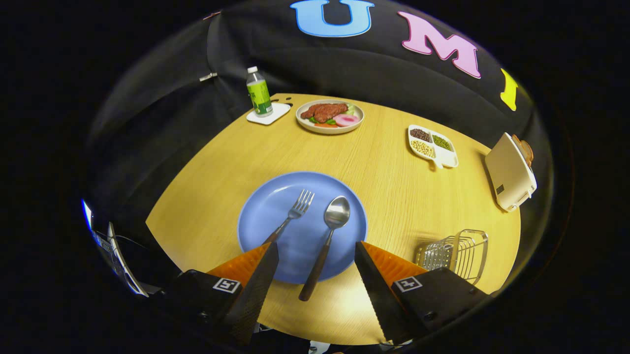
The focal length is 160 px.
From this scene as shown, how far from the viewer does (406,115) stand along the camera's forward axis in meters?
0.485

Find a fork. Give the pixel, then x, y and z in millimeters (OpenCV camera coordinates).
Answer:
[294,213], at (-41, 56, 260)

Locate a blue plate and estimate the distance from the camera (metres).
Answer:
(276, 221), 0.252 metres

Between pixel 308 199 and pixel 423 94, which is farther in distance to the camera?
pixel 423 94

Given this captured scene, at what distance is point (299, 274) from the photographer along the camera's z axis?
0.640 feet

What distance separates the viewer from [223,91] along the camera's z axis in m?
0.610

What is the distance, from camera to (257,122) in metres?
0.470

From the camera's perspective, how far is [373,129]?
42.0 centimetres

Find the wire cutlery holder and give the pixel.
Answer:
(456, 253)

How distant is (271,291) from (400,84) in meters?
0.748

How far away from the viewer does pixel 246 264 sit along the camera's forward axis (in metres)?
0.097

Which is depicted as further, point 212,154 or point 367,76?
point 367,76

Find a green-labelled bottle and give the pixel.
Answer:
(259, 93)

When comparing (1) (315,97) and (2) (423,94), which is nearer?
(2) (423,94)

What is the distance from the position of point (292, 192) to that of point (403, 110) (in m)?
0.576

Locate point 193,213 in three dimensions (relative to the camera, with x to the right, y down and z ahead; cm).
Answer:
(-27.3, 7.4, 26.8)

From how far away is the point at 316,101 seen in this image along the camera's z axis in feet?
1.585

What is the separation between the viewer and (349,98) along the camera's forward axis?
57.5 cm

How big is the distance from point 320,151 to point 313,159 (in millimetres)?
32

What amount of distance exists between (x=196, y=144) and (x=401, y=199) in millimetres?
933

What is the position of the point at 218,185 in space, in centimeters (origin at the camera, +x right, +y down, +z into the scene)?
(-22.6, 0.5, 31.2)

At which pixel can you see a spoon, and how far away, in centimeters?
(334, 216), 25.3 centimeters

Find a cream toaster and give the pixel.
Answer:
(511, 175)
